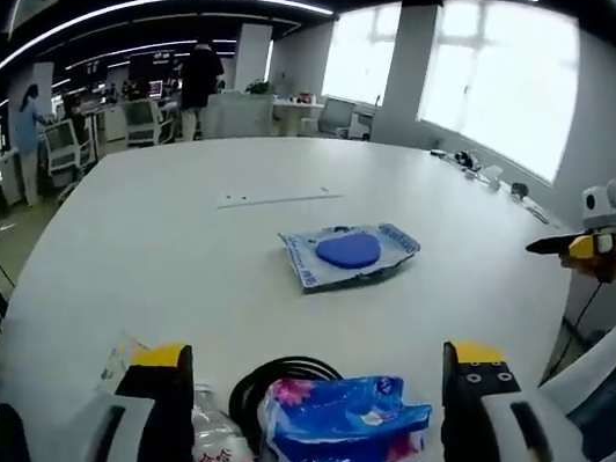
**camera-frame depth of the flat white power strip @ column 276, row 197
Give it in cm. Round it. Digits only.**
53

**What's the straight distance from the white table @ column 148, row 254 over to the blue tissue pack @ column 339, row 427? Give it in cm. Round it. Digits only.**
35

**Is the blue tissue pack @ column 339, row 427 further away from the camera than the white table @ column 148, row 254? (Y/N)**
N

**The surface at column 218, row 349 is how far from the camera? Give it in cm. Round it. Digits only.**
22

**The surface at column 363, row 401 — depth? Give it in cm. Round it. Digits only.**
17

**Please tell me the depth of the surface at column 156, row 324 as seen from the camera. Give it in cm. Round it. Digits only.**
23

